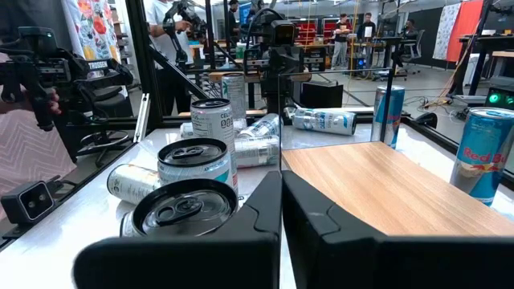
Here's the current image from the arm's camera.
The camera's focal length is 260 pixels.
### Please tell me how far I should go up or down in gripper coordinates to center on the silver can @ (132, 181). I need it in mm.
Go 129 millimetres down.

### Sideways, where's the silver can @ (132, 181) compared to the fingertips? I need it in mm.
Around 190 millimetres left.

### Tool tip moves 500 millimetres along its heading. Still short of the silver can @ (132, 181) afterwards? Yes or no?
No.

